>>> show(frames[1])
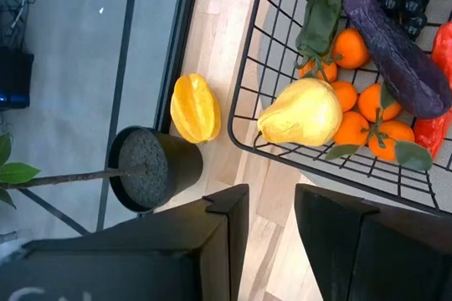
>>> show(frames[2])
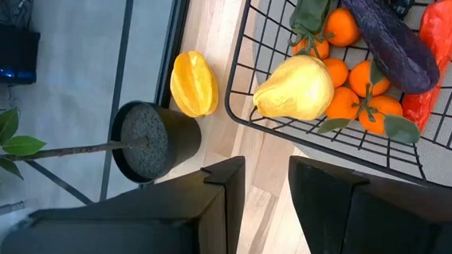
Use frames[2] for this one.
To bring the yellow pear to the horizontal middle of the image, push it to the left.
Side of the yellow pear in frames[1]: right.
